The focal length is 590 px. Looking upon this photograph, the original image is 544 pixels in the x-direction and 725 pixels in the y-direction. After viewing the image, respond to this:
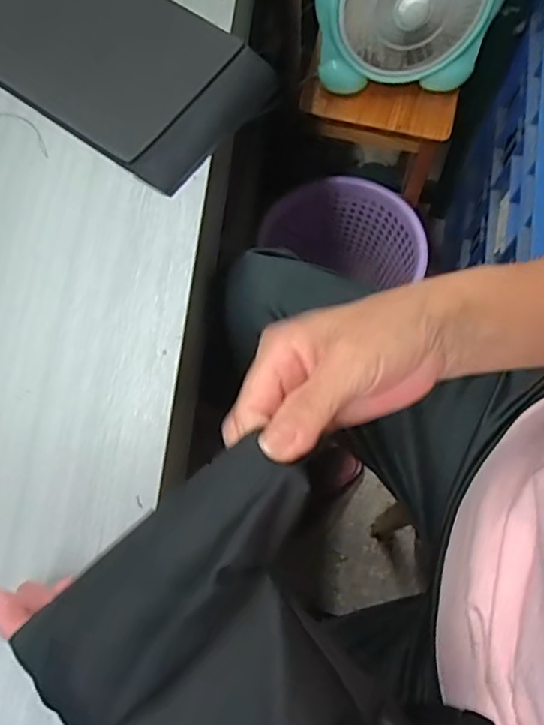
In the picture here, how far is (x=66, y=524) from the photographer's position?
376 mm

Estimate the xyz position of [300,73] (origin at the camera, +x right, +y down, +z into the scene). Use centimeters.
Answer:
(3.7, -40.2, 87.7)

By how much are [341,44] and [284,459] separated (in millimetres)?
758

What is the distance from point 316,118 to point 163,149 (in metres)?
0.484

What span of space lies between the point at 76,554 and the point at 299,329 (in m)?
0.211

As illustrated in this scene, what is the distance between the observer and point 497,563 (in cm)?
37.3

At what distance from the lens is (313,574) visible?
1.053m

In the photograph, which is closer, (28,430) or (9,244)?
(28,430)

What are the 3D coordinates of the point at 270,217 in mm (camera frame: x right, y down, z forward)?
(-5, -242, 1032)

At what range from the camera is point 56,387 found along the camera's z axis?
416 millimetres

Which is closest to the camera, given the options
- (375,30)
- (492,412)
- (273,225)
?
(492,412)

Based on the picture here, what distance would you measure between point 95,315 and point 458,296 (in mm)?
261

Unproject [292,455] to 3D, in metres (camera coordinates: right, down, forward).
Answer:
(0.009, 0.043, 0.268)

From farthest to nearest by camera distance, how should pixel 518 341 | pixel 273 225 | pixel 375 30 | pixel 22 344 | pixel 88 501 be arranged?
pixel 273 225 → pixel 375 30 → pixel 22 344 → pixel 88 501 → pixel 518 341

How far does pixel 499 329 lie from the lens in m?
0.330

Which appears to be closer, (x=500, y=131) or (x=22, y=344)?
(x=22, y=344)

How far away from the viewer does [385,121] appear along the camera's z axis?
0.897m

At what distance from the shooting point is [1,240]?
0.459m

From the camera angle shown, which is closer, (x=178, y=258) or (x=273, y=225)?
(x=178, y=258)

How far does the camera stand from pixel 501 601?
1.167 ft

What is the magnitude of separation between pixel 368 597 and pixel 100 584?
0.871m

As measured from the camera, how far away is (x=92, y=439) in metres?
0.405

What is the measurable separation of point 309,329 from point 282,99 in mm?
687
